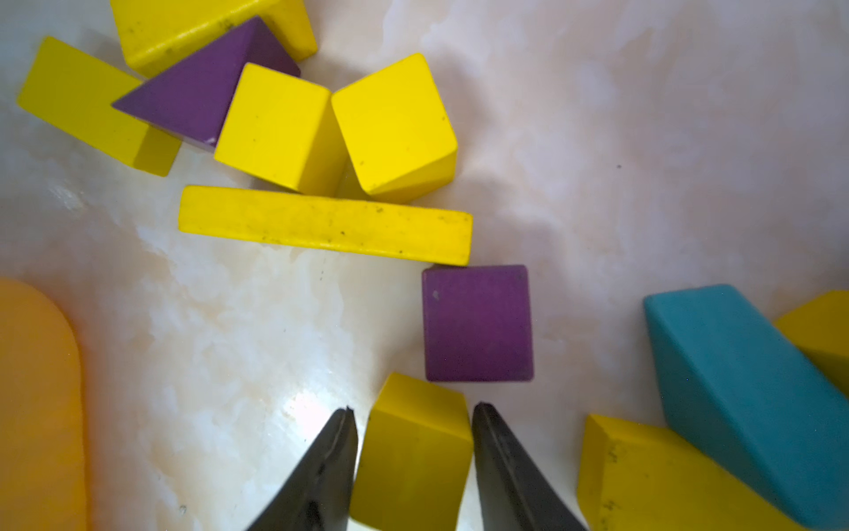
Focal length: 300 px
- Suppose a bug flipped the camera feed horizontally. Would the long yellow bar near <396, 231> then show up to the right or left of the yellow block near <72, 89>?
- left
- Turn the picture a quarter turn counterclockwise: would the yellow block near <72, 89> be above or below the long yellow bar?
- below
